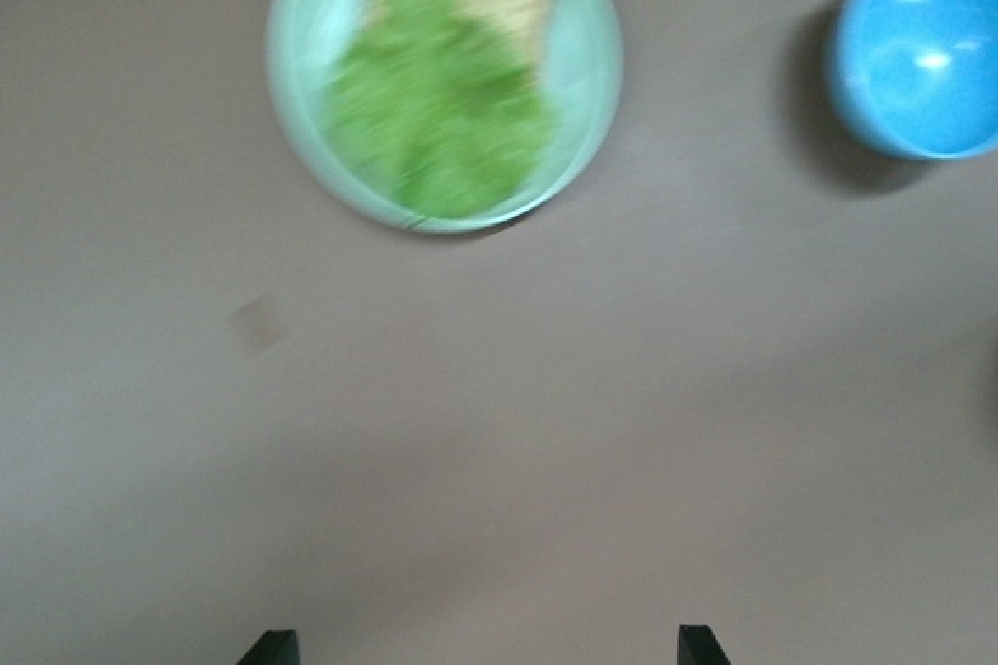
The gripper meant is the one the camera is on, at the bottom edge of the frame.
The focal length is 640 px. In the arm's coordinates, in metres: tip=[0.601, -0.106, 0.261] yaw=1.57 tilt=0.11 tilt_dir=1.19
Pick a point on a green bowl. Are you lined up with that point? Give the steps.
Green bowl: pixel (313, 28)
Going straight down, the gripper lands at: (477, 441)
Gap right in the picture ~ -0.091 m
Gap up in the picture ~ 0.254 m
Picture right, in the arm's axes = (cos(yaw), sin(yaw)) = (cos(1.57), sin(1.57)) = (0.001, 1.000)
Picture up, in the arm's axes = (-sin(yaw), cos(yaw)) = (-1.000, 0.001)
Move = gap right * picture right + gap up * picture up = -0.091 * (0.001, 1.000) + 0.254 * (-1.000, 0.001) = (-0.254, -0.091) m
Goal = tip + move = (0.601, -0.106) + (-0.254, -0.091) = (0.347, -0.197) m
Length of the move = sqrt((-0.254)**2 + (-0.091)**2) = 0.270 m
Lined up (within 0.02 m)? 0.270 >= 0.02, so no
